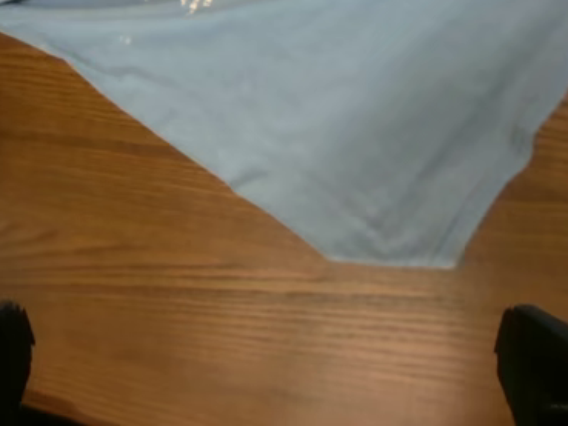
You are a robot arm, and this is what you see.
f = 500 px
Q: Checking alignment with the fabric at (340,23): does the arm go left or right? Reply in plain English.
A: Should be right.
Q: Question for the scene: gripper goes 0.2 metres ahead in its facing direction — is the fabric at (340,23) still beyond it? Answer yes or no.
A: Yes.
